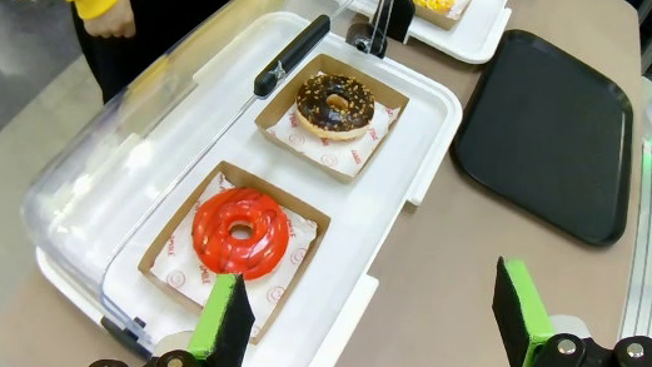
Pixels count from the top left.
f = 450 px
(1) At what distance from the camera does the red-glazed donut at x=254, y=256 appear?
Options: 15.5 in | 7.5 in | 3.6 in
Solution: 15.5 in
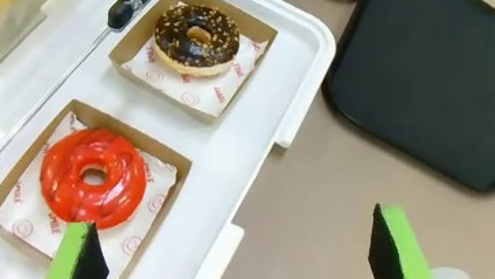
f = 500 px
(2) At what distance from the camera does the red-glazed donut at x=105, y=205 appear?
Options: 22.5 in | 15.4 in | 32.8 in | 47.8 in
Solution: 15.4 in
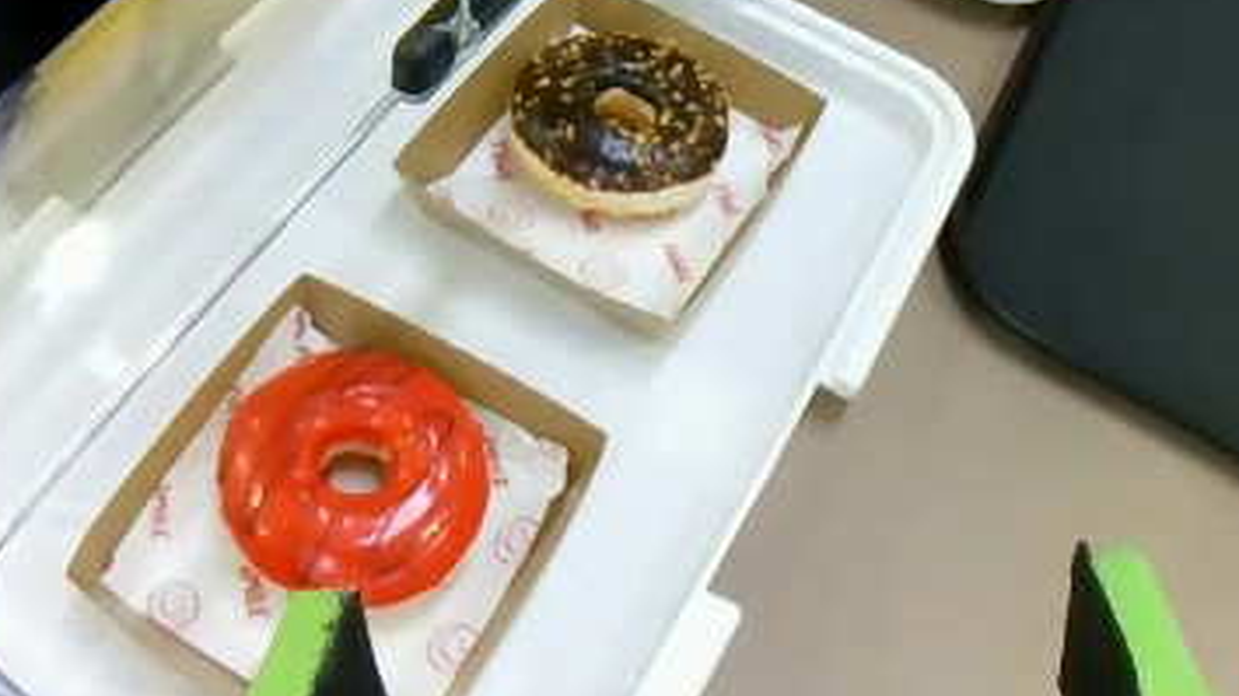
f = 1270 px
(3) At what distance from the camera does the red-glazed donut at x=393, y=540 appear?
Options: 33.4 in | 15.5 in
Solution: 15.5 in
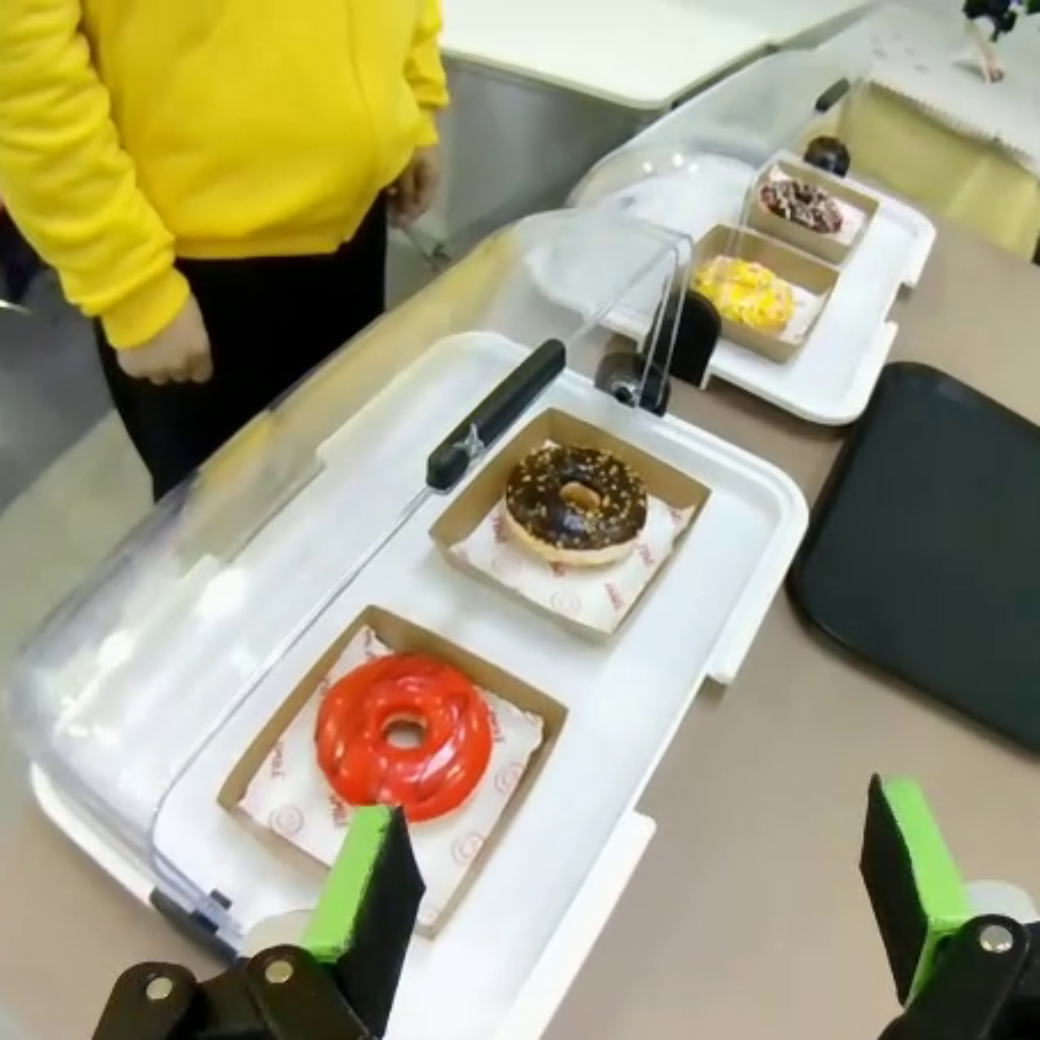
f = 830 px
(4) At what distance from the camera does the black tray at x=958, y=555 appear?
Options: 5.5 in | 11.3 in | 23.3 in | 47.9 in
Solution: 23.3 in
